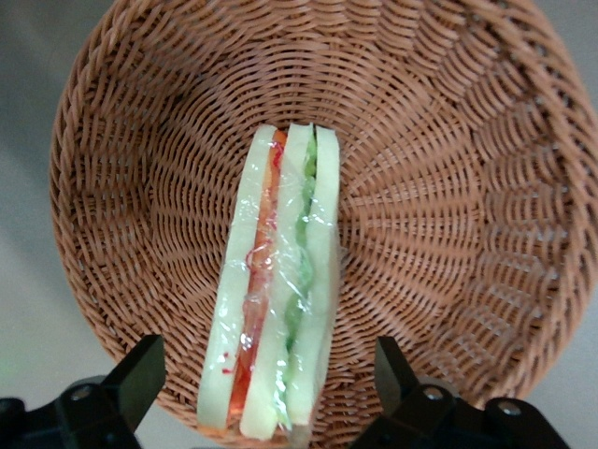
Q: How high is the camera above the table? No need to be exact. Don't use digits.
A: nine inches
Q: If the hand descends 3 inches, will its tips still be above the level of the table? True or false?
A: true
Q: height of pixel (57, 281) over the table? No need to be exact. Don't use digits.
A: zero inches
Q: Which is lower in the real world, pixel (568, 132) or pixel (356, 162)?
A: pixel (356, 162)
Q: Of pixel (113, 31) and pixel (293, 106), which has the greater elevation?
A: pixel (113, 31)
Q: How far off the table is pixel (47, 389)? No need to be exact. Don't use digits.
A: zero inches
